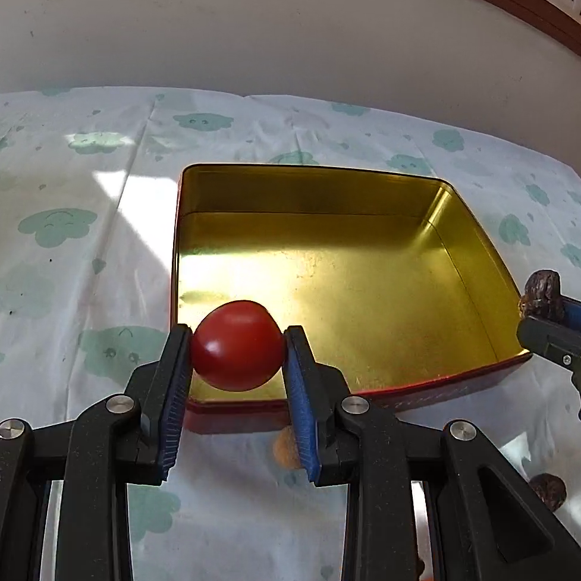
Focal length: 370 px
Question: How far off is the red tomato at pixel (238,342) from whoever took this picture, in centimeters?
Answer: 10.7cm

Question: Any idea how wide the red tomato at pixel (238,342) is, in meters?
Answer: 0.029m

